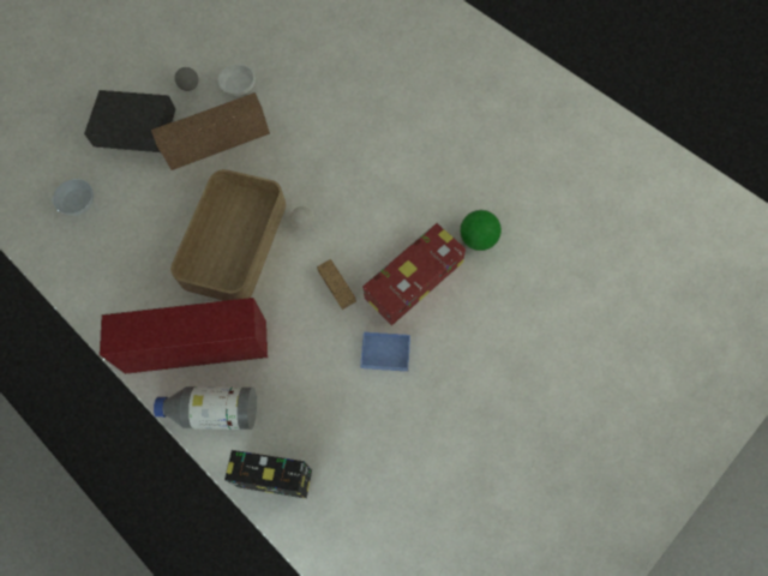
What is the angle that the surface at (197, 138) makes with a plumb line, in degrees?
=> About 1°.
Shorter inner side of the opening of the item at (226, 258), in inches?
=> About 5 inches.
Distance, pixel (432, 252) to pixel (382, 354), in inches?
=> About 7 inches.
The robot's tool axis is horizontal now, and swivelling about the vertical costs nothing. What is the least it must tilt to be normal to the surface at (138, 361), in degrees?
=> About 0°.
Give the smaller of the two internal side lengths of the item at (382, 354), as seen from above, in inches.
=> About 2 inches.
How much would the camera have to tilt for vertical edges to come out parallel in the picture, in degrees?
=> About 67°.
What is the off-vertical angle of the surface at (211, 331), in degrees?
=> About 90°.
